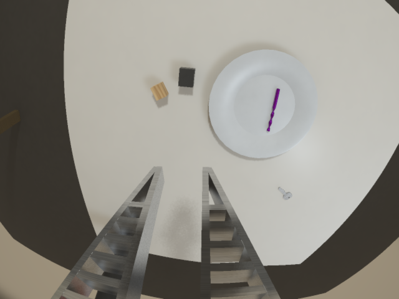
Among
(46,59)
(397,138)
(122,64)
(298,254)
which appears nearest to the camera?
(122,64)

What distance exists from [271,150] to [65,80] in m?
0.424

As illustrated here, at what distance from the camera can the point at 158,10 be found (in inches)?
9.09

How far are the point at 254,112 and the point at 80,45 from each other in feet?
1.103

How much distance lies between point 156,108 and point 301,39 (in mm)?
276

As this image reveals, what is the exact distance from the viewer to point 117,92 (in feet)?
0.994

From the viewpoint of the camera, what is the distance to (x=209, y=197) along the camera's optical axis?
16.58 inches

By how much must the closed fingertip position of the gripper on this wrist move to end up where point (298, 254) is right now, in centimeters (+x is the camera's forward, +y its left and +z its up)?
(49.1, -39.3, -39.7)

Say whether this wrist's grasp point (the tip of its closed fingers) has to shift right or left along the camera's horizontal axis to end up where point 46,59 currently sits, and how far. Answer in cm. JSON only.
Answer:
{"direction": "left", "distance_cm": 101.3}

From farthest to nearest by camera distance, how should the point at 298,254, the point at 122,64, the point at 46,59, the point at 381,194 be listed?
the point at 381,194 > the point at 46,59 > the point at 298,254 > the point at 122,64

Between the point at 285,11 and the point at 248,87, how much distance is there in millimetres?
146

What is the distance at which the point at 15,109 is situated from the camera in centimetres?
104.9

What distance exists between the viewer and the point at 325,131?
32.0cm

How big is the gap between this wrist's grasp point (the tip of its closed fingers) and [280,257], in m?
0.710

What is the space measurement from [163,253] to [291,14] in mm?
734

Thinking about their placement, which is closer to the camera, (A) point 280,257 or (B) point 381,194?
(A) point 280,257

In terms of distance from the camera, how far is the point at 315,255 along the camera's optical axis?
1955 mm

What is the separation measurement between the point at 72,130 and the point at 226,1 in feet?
1.272

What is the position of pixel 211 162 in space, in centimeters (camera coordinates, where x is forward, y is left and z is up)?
(37.0, -2.3, -2.5)

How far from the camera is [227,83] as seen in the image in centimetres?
27.8

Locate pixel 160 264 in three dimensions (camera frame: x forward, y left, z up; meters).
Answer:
(2.095, 0.504, -1.488)

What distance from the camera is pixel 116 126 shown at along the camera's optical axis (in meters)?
0.338

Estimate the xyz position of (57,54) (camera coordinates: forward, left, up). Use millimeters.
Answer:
(854, 909, 606)

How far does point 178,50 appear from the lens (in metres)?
0.265

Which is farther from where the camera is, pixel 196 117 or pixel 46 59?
pixel 46 59

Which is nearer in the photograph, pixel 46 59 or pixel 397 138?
pixel 397 138

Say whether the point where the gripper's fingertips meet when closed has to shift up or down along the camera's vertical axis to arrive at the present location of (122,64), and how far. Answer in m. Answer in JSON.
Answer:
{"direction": "up", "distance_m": 0.155}
